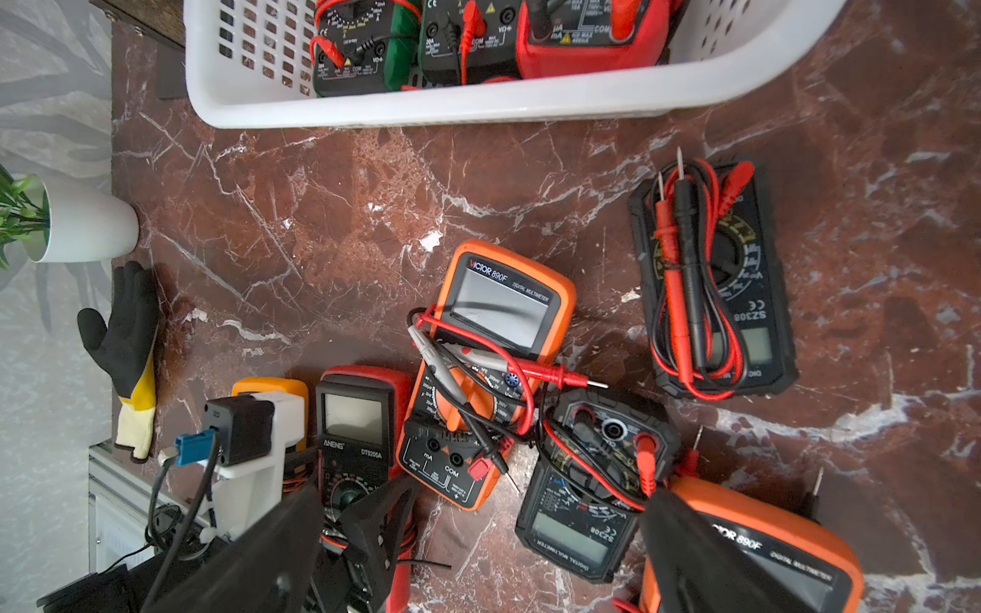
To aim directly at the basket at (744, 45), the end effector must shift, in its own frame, up.
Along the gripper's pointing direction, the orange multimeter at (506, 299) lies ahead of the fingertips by 5.0 inches.
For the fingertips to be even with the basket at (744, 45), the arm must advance 3.0 inches.
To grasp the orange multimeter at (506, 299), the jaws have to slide right.
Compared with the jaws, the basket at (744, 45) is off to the right.
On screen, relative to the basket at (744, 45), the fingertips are lower.
